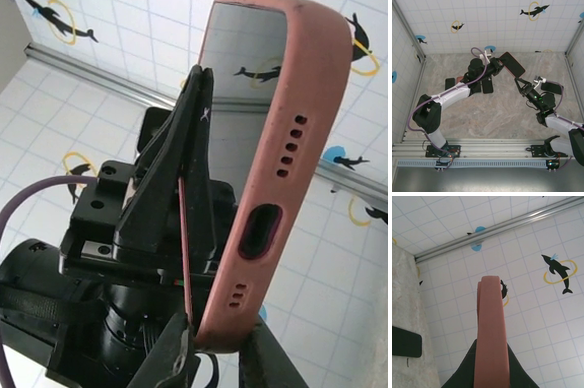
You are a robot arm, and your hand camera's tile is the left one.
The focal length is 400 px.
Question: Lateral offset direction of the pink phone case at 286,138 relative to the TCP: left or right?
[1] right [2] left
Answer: [1] right

